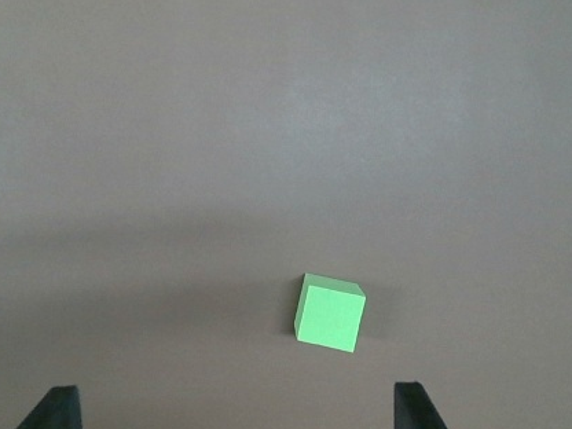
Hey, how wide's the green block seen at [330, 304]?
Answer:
approx. 6.5 cm
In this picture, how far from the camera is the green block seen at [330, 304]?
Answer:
approx. 54.2 cm
